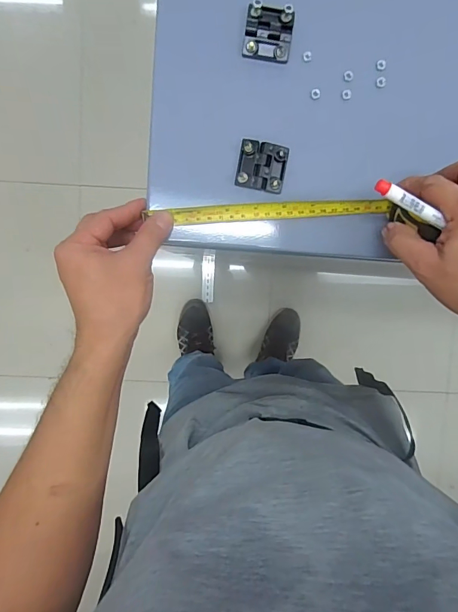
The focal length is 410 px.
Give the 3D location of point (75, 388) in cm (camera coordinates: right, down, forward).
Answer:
(-11.3, 6.1, 30.0)

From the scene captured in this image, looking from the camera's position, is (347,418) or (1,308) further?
(1,308)

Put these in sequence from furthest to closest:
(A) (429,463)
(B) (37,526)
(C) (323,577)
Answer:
(A) (429,463) > (B) (37,526) > (C) (323,577)

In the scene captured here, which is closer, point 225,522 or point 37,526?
point 225,522

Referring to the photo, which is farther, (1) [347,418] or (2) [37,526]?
(1) [347,418]

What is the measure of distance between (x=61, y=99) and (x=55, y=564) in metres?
1.722

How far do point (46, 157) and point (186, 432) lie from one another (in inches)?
60.16

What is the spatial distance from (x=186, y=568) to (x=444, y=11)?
8.204 ft

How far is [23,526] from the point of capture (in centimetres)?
28.5

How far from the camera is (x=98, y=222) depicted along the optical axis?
0.332 metres

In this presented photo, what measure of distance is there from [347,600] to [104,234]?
0.291 meters

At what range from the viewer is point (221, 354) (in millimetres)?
1309

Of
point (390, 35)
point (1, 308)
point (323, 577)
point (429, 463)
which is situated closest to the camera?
point (323, 577)

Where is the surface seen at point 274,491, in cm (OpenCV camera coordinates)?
(3.0, 12.2, 27.1)

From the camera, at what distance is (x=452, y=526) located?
11.01 inches

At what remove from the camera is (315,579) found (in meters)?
0.218

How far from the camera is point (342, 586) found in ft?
0.697

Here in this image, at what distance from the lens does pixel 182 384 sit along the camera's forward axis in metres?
0.704

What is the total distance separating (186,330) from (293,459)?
95.6 centimetres

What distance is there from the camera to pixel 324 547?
0.235 metres

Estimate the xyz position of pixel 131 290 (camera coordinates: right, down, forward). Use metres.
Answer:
(-0.075, -0.012, 0.315)

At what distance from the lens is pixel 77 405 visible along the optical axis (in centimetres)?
30.1

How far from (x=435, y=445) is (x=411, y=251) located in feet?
4.261
